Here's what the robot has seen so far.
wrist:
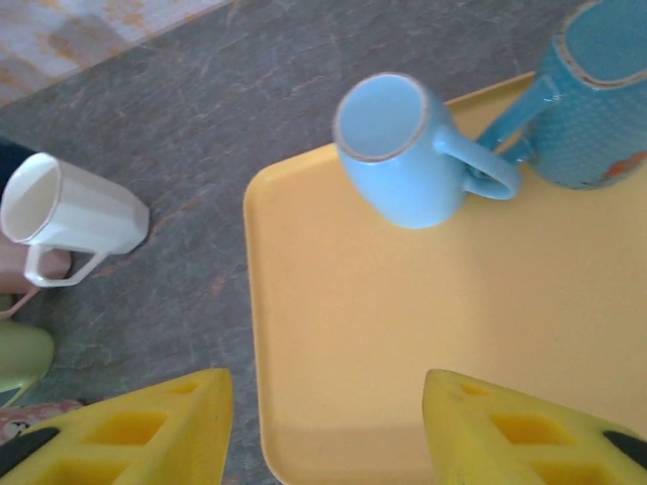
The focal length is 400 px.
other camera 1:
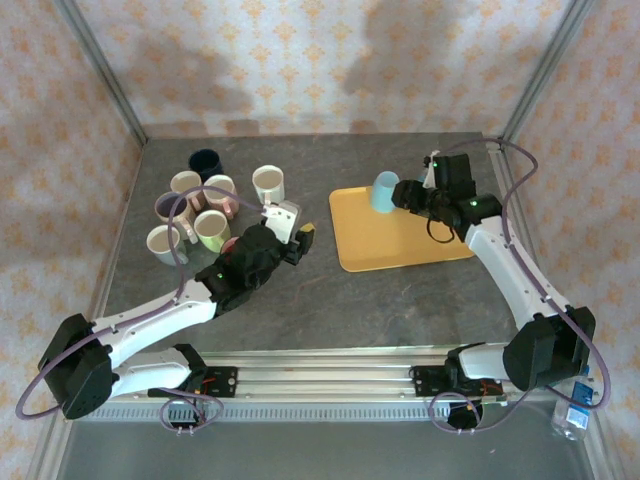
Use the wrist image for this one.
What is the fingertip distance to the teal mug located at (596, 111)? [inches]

7.5

